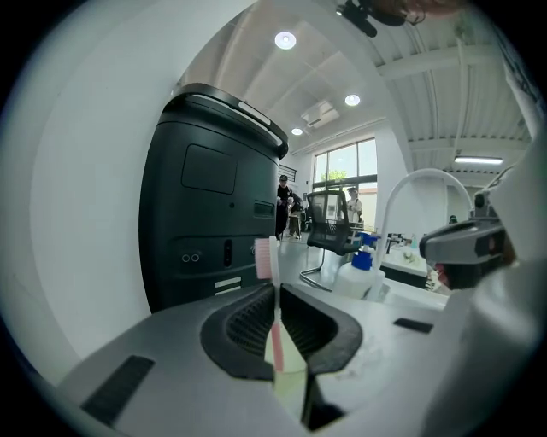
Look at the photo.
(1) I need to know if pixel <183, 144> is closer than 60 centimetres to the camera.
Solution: yep
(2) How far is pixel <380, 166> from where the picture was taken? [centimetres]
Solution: about 377.8 centimetres
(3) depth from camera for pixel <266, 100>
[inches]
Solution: about 179.7 inches
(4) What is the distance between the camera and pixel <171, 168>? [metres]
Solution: about 0.268 metres
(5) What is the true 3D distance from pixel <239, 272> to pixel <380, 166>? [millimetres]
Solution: about 5676 millimetres
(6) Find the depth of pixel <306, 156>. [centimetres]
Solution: about 662.9 centimetres
